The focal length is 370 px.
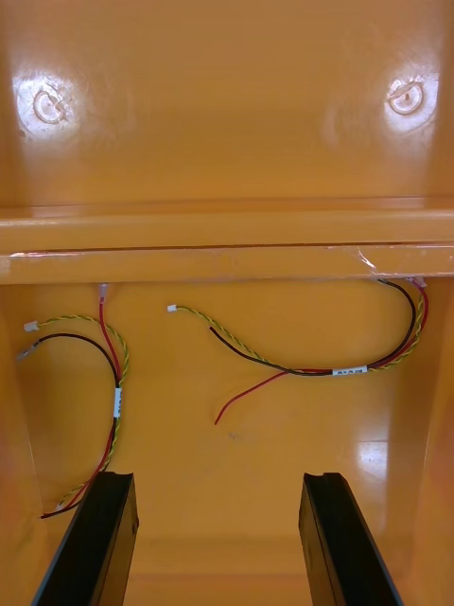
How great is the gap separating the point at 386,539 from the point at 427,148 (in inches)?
11.80

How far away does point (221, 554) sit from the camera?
1.014 ft

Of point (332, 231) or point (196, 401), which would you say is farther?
point (196, 401)

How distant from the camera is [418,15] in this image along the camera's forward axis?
0.203 meters

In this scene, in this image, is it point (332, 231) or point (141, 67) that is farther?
point (141, 67)

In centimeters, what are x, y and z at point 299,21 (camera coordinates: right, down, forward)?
(4.5, -15.6, 20.4)

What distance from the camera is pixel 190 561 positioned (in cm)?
31.2

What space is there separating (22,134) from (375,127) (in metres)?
0.211

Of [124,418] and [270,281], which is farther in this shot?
[124,418]

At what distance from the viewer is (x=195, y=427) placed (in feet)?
0.902

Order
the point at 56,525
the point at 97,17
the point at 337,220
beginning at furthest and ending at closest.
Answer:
the point at 56,525
the point at 97,17
the point at 337,220

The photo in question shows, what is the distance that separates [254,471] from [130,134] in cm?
25.1

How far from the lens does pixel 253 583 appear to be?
0.315m

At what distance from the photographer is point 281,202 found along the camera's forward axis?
229mm

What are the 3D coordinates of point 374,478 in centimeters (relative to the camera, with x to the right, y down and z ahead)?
(12.1, 13.7, 28.8)

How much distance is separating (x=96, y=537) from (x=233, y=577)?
0.982 ft

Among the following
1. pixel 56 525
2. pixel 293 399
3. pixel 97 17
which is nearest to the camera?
pixel 97 17

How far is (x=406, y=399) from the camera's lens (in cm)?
26.8

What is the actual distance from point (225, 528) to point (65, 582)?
10.50 inches

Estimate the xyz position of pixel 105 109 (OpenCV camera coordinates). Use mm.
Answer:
(-66, -113, 217)

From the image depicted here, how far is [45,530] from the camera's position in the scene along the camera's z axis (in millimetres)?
300

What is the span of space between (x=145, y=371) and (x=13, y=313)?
9.6 centimetres

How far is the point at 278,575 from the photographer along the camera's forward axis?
1.032 ft
